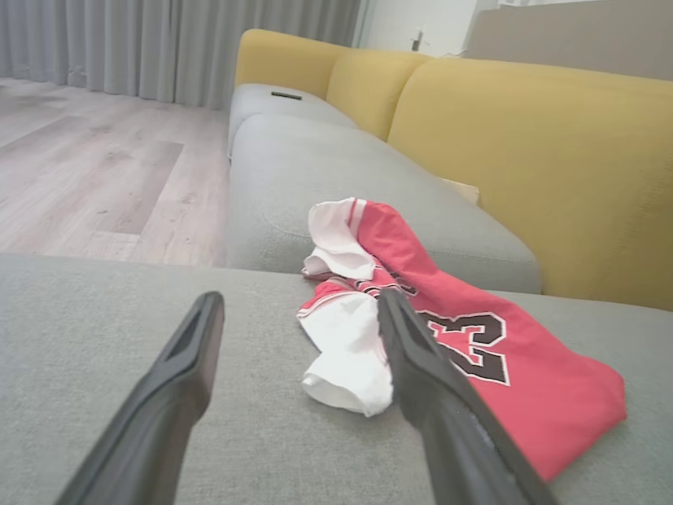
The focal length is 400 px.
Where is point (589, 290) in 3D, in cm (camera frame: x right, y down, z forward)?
(45.6, 6.9, 75.3)

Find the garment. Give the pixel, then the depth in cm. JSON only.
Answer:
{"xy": [510, 372], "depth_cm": 31.8}

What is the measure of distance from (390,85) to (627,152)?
3.762 feet

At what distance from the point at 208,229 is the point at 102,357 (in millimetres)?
1105

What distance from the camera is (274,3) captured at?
3218 mm

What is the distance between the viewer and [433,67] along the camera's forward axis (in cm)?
146.1

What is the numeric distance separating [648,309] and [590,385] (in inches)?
15.45

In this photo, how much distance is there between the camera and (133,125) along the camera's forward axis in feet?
7.772

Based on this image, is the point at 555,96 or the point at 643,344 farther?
the point at 555,96

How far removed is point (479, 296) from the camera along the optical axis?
0.378m

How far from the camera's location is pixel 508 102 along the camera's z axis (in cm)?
101.9

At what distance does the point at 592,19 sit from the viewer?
1.182m

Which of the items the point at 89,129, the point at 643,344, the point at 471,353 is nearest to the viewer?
the point at 471,353

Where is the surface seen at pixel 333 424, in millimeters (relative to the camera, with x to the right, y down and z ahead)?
(-2, 109, 247)

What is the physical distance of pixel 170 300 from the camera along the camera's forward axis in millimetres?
334

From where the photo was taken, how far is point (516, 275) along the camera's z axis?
75.1cm

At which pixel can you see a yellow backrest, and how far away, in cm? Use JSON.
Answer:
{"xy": [575, 169], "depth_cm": 79.3}

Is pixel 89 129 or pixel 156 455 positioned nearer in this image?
pixel 156 455

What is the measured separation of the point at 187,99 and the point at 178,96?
77mm
